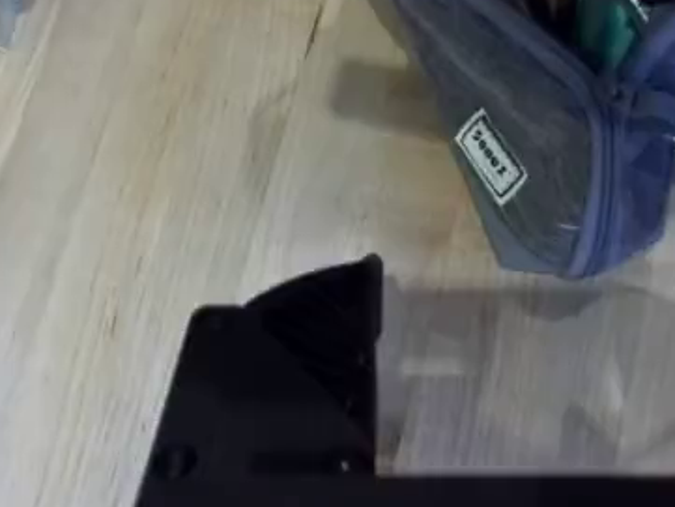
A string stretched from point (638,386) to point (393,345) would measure 11 centimeters.
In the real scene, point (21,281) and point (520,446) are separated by 25 centimeters, point to point.
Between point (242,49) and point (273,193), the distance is 8 centimeters.
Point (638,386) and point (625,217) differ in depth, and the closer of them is point (625,217).
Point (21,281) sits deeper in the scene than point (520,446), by 5 centimeters.
